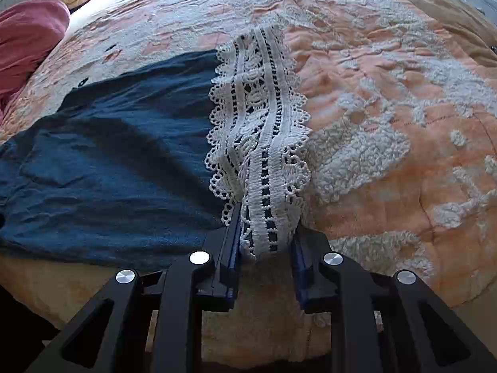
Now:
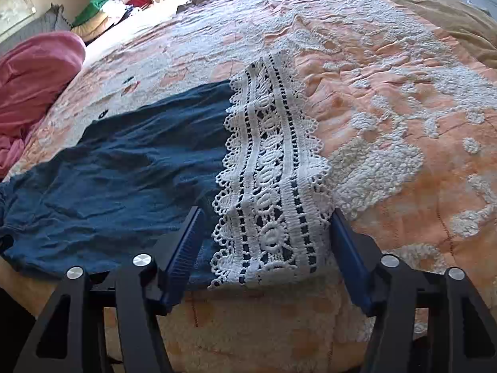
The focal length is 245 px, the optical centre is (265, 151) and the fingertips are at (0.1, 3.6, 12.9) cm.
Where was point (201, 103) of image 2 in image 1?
[185, 72]
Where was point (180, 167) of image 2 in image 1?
[161, 137]
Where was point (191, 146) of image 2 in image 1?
[171, 114]
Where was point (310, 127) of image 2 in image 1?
[297, 102]
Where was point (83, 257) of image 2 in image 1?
[64, 231]
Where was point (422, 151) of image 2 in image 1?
[409, 138]
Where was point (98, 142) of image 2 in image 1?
[78, 109]
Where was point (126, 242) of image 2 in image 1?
[108, 214]
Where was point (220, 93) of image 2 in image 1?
[205, 63]
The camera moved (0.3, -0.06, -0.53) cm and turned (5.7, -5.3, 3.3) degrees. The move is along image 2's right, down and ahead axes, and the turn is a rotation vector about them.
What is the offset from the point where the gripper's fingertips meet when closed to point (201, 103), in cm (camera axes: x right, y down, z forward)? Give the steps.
In image 1: (185, 72)
Lens distortion: small
Corrected for the turn = (185, 72) rotated by (-5.7, 5.3, -3.3) degrees = (208, 104)
Disparity in x = 208 - 201 = 7 px, too small to triangulate
Depth ≈ 22.7 cm
Right of the camera ≈ -6.2 cm
Down from the camera ≈ -4.6 cm
Offset = (right, down, depth) - fingertips = (-6.2, -4.6, 22.7) - (0.1, 3.6, 12.9) = (-6.3, -8.2, 9.8) cm
Between the fingers? no
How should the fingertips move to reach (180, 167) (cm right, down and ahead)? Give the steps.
In image 1: (161, 137)
Lens distortion: small
Corrected for the turn = (161, 137) rotated by (-5.7, 5.3, -3.3) degrees = (187, 167)
Disparity in x = 187 - 180 = 7 px, too small to triangulate
Depth ≈ 17.5 cm
Right of the camera ≈ -6.3 cm
Down from the camera ≈ 1.2 cm
Offset = (right, down, depth) - fingertips = (-6.3, 1.2, 17.5) - (0.1, 3.6, 12.9) = (-6.4, -2.4, 4.6) cm
Between the fingers? no
